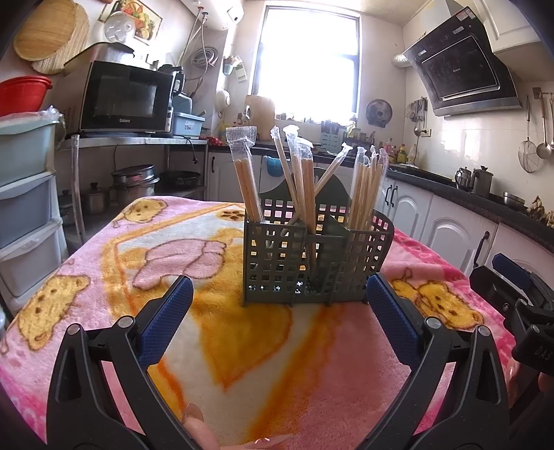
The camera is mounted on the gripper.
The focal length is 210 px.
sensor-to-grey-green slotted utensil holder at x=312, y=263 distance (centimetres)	23.8
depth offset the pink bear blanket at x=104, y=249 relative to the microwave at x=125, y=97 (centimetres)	-24.1
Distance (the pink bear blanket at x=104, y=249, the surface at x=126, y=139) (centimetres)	57.1
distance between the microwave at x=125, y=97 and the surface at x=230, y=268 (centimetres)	74.0
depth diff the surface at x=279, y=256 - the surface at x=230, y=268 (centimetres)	-8.3
